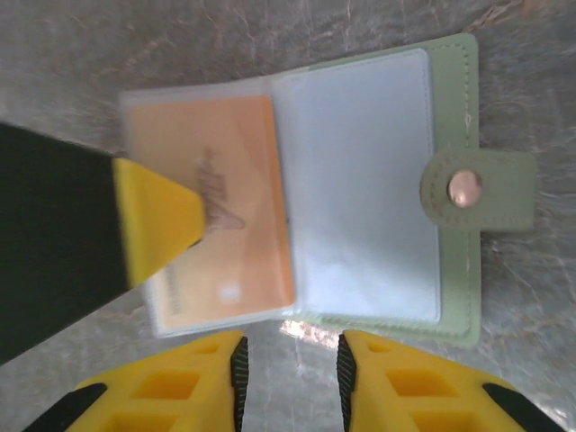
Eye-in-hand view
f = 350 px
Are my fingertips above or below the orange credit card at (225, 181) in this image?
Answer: Below.
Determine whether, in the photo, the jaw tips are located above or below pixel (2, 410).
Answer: Above.
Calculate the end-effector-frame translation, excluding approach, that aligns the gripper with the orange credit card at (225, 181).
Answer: Left 2.6 centimetres and up 2.4 centimetres.
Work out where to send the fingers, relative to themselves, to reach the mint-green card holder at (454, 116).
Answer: Right 5.6 centimetres, up 5.0 centimetres and forward 5.4 centimetres.
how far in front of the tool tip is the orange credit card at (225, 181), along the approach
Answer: 5.9 centimetres.
